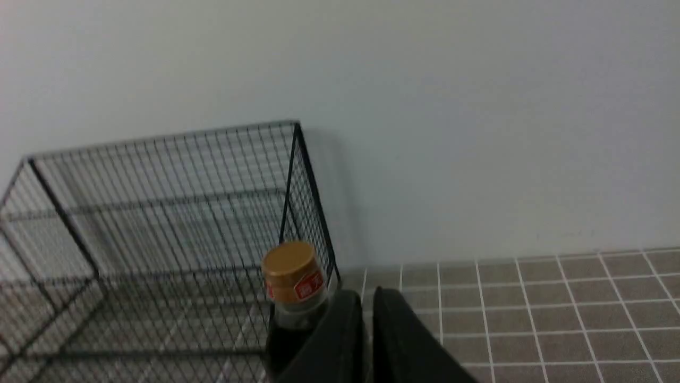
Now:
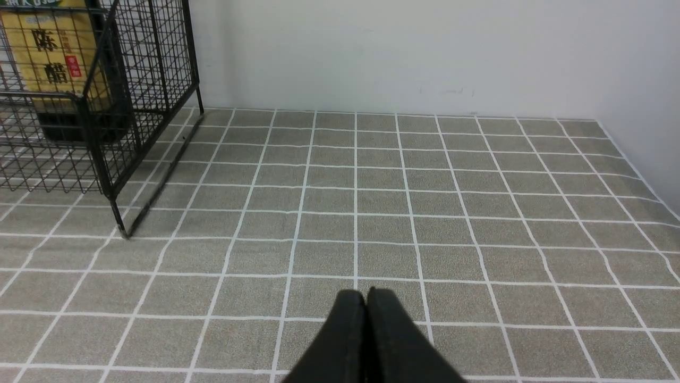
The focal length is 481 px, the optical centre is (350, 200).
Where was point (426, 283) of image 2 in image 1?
out of view
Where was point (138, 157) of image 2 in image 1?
hidden
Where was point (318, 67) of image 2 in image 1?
[436, 229]
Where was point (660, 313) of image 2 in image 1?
out of view
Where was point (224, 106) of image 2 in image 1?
[355, 268]
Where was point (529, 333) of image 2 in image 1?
out of view
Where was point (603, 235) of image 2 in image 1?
out of view
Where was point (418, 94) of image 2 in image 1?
[535, 239]
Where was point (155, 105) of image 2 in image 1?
hidden
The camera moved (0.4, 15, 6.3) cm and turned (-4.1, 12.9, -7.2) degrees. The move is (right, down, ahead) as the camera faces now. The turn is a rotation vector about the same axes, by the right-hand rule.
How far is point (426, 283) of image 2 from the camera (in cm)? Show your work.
Same point in image 1: out of view, so can't triangulate
Depth by eye ≈ 34.8 cm
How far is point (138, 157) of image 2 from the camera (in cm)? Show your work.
Same point in image 1: hidden, so can't triangulate
Depth by eye ≈ 40.3 cm
